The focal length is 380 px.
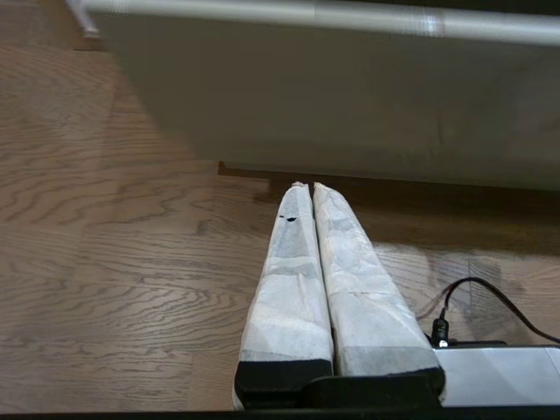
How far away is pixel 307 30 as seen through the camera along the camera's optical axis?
0.476 m

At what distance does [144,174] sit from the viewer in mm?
976

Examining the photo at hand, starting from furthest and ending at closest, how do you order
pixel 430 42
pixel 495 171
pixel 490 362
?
1. pixel 495 171
2. pixel 490 362
3. pixel 430 42

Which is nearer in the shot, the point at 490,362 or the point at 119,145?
the point at 490,362

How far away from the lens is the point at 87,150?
39.10 inches

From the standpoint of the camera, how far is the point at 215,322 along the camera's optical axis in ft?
2.842

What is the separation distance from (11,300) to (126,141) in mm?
468

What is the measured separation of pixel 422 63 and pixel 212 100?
1.084 ft

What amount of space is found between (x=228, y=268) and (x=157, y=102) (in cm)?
41.9

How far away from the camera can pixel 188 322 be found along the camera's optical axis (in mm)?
865

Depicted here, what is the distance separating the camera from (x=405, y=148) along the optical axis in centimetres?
76.3

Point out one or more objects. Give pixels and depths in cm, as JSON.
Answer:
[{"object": "floor", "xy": [20, 233], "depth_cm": 92.1}]

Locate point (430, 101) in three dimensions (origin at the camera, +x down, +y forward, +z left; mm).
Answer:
(-170, 601, -237)

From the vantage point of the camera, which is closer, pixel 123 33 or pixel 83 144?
pixel 123 33

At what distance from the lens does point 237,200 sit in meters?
0.959

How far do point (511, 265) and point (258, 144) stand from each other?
26.47 inches

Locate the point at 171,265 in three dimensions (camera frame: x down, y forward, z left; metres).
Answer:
(0.133, 0.904, 0.259)

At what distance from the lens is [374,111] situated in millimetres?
638
